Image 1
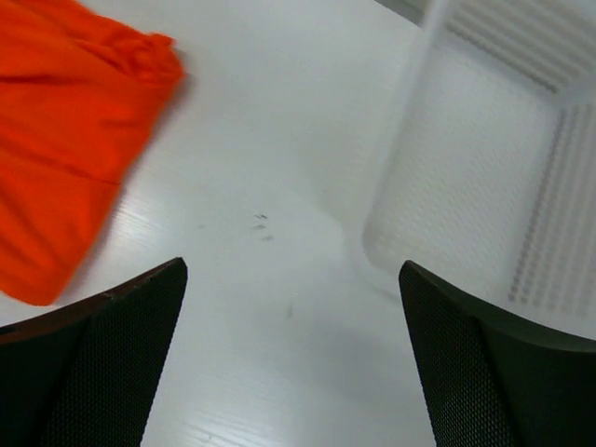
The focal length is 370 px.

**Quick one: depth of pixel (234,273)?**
35.8 centimetres

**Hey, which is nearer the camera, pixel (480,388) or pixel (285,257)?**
pixel (480,388)

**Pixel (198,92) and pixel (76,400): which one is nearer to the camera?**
pixel (76,400)

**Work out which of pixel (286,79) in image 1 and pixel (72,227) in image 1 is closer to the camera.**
pixel (72,227) in image 1

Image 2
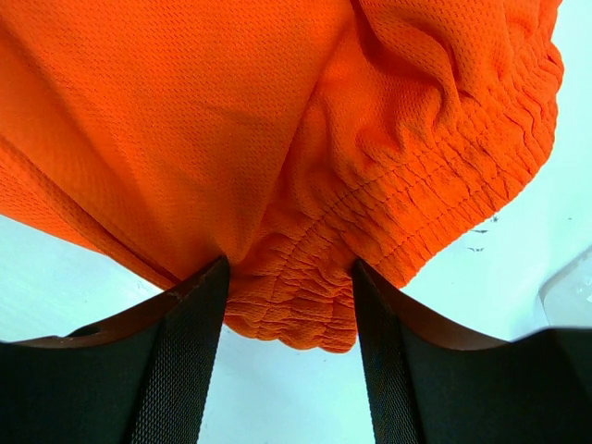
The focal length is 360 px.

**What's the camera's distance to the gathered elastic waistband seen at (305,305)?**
15.3 centimetres

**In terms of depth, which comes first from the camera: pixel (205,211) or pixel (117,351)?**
pixel (117,351)

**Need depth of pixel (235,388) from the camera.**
21.9 centimetres

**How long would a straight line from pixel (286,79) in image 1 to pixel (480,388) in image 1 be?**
36.5 centimetres

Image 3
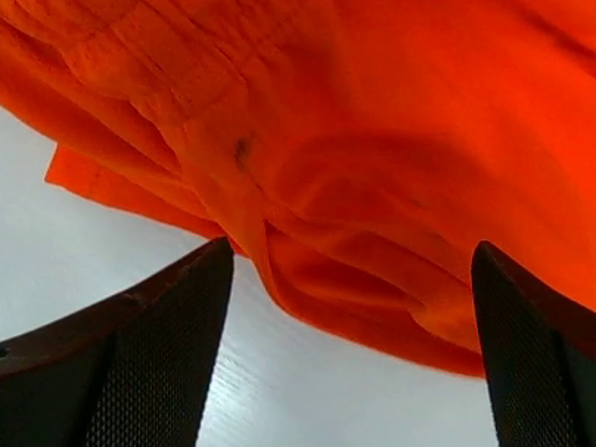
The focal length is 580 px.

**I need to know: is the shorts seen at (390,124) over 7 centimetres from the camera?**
yes

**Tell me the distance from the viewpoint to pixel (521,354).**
9.8 centimetres

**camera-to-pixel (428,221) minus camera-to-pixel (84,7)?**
3.9 centimetres

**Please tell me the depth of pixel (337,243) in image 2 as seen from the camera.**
14.1 centimetres

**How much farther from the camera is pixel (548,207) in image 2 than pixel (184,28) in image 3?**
10.1 centimetres

